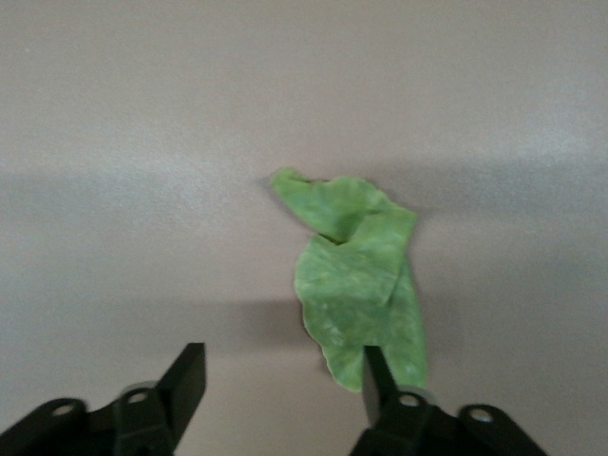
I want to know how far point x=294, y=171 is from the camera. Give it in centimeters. 21.5 centimeters.
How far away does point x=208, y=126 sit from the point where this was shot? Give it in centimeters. 21.4 centimeters.
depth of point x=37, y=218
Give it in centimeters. 22.7 centimeters.
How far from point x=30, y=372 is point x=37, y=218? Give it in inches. 4.1 inches.
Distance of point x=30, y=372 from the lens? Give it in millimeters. 242 millimeters.
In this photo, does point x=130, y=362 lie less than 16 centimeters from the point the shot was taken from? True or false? False.
